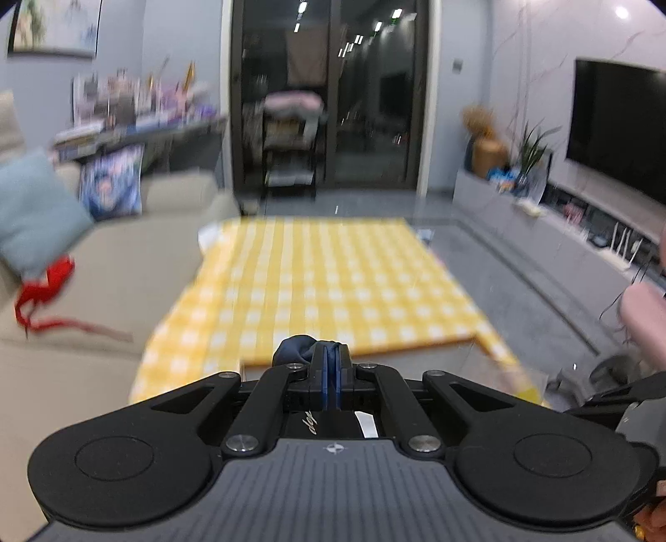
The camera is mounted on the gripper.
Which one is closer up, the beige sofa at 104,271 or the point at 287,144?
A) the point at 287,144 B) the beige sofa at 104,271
B
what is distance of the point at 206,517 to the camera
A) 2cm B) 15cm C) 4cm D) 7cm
C
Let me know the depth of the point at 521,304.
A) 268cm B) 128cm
B
